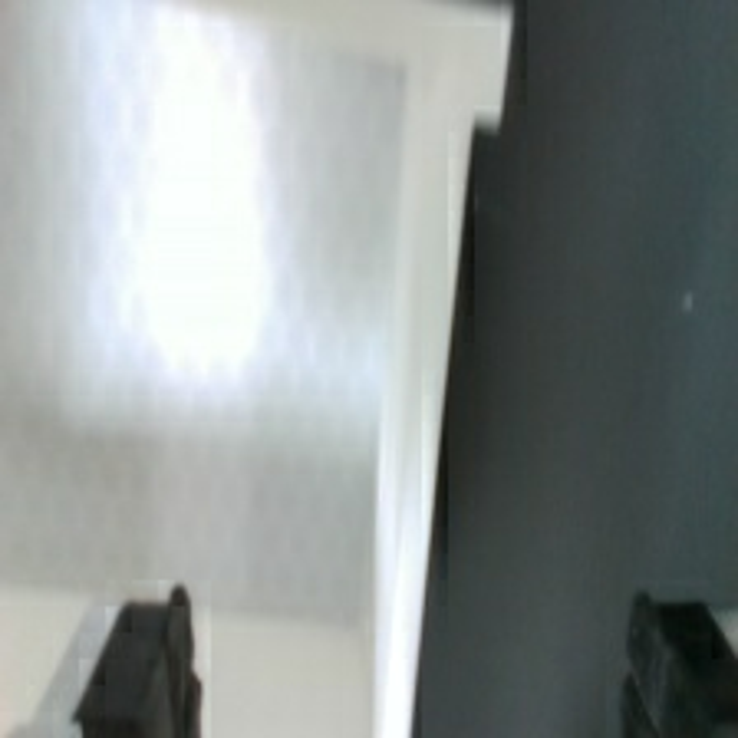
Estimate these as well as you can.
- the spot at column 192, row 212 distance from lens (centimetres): 12.2
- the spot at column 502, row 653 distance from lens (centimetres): 13.2
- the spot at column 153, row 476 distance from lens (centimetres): 13.3
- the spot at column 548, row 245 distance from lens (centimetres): 11.6
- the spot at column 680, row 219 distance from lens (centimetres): 11.6
